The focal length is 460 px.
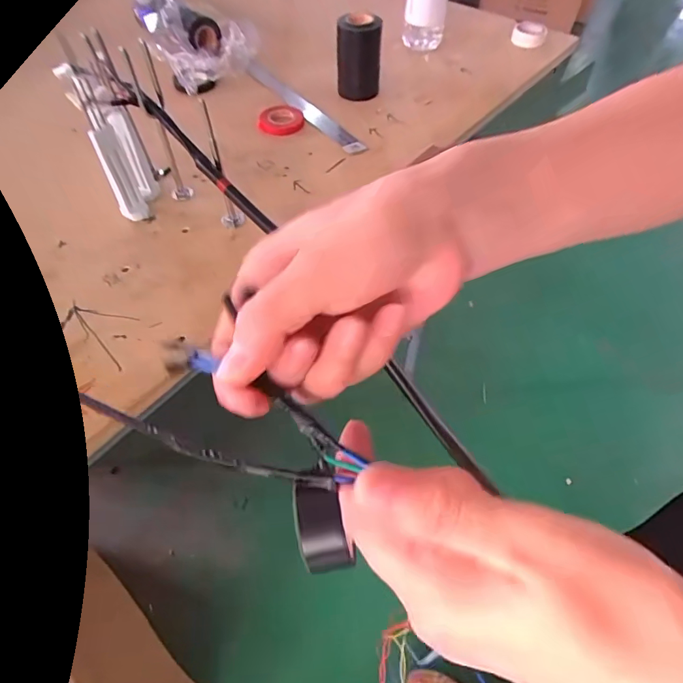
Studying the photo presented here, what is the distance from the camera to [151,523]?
3.464ft

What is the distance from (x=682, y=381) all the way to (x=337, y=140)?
1.384m

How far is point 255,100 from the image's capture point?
65.3 centimetres

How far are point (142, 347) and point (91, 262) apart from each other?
125mm

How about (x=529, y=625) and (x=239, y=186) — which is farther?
(x=239, y=186)

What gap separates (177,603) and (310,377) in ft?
3.209

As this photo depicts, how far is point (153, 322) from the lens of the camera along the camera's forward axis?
424 mm

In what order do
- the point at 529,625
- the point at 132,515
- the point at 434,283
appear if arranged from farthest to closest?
the point at 132,515, the point at 434,283, the point at 529,625

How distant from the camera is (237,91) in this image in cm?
67.1

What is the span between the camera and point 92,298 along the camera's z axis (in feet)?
1.431

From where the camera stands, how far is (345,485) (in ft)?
0.606

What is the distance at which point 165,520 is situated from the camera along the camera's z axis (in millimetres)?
1074

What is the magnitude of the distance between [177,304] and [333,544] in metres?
0.316

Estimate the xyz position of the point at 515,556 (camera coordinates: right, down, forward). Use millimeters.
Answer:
(53, 65, 140)

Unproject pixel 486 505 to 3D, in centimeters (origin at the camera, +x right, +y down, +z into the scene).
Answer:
(4.7, 5.3, 15.0)

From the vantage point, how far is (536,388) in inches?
57.20

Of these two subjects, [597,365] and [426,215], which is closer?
[426,215]

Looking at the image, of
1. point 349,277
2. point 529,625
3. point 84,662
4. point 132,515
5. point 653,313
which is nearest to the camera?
point 529,625

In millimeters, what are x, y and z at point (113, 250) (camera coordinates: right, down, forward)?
(-234, -94, 474)

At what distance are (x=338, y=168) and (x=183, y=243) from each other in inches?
8.35

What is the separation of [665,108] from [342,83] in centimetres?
53.6

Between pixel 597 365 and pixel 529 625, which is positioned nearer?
pixel 529 625

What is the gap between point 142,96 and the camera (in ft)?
1.460
